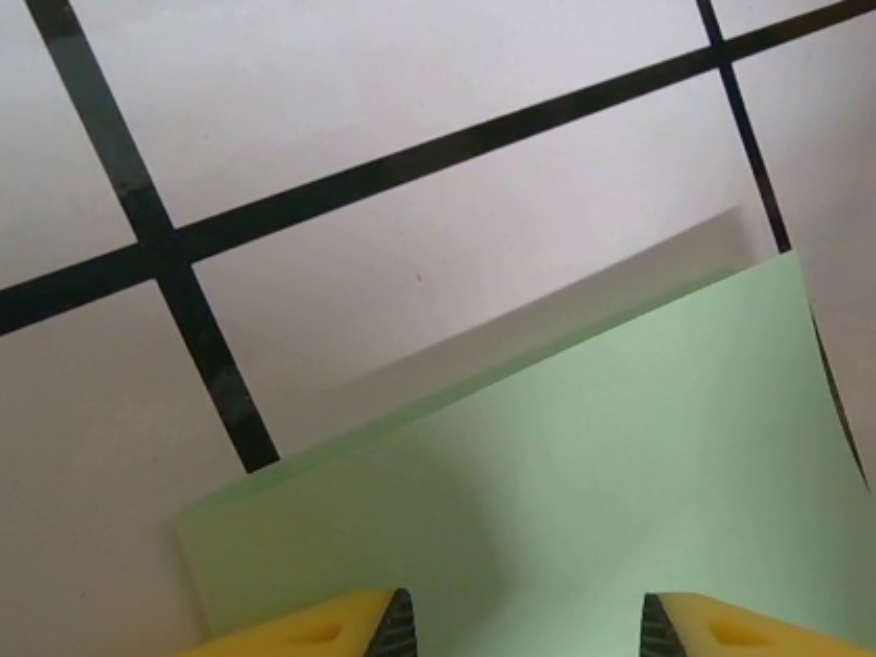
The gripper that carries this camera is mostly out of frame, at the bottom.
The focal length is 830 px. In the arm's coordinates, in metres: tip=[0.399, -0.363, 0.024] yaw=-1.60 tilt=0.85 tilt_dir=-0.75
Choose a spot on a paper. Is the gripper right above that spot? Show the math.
Paper: pixel (666, 453)
Going straight down, the gripper lands at: (464, 610)
Error right in the image ≈ 0.036 m
Error up in the image ≈ 0.019 m
Image right, in the arm's axes = (cos(yaw), sin(yaw)) = (cos(-1.60), sin(-1.60)) = (-0.029, -1.000)
Image up, in the arm's axes = (-sin(yaw), cos(yaw)) = (1.000, -0.029)
Move = error right × image right + error up × image up = 0.036 × (-0.029, -1.000) + 0.019 × (1.000, -0.029) = (0.018, -0.037) m
Target = tip + move = (0.399, -0.363) + (0.018, -0.037) = (0.417, -0.400) m
Length of the move = √(0.018² + (-0.037)²) = 0.041 m
Lined up (within 0.02 m)? 0.041 ≥ 0.02, so no
